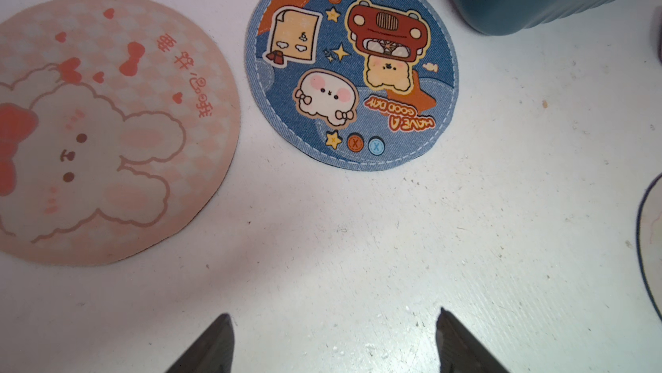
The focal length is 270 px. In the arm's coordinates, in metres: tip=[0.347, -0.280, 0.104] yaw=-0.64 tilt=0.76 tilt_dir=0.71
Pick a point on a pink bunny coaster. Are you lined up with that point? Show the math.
Pink bunny coaster: pixel (84, 128)
Where the gripper would land if lowered straight down: (304, 293)
Offset right in the picture ~ -0.148 m
Offset up in the picture ~ 0.100 m
Picture right, in the arm's axes = (cos(yaw), sin(yaw)) = (cos(-0.64), sin(-0.64)) = (0.802, -0.597)
Picture up, in the arm's axes = (-sin(yaw), cos(yaw)) = (0.597, 0.802)
Move = offset right * picture right + offset up * picture up = -0.148 * (0.802, -0.597) + 0.100 * (0.597, 0.802) = (-0.059, 0.169) m
New position = tip + move = (0.347, -0.280) + (-0.059, 0.169) = (0.288, -0.111) m
Distance to move = sqrt((-0.059)**2 + 0.169**2) = 0.179 m
Lined up (within 0.02 m)? 0.179 >= 0.02, so no
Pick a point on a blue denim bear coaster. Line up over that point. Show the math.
Blue denim bear coaster: pixel (351, 67)
Where the gripper would land if lowered straight down: (304, 293)
Offset right in the picture ~ 0.035 m
Offset up in the picture ~ 0.164 m
Picture right, in the arm's axes = (cos(yaw), sin(yaw)) = (cos(-0.64), sin(-0.64)) = (0.802, -0.597)
Picture up, in the arm's axes = (-sin(yaw), cos(yaw)) = (0.597, 0.802)
Move = offset right * picture right + offset up * picture up = 0.035 * (0.802, -0.597) + 0.164 * (0.597, 0.802) = (0.126, 0.111) m
New position = tip + move = (0.347, -0.280) + (0.126, 0.111) = (0.473, -0.169) m
Distance to move = sqrt(0.126**2 + 0.111**2) = 0.168 m
Lined up before moving (within 0.02 m)? 0.168 >= 0.02, so no
